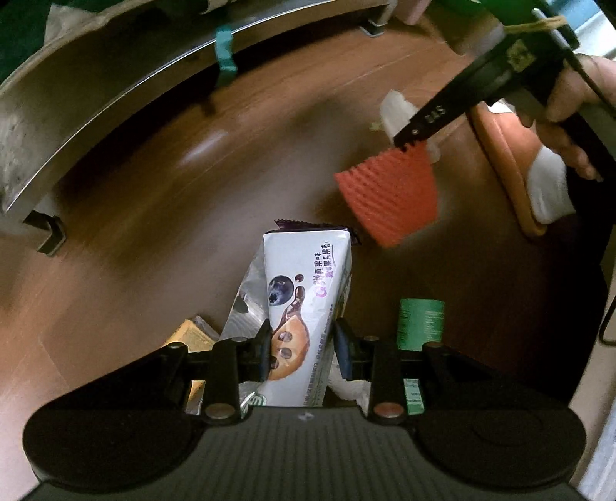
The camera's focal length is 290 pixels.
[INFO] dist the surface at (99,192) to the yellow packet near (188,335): 193 mm
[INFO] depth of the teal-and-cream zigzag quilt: not in frame
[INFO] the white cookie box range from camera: 132 mm
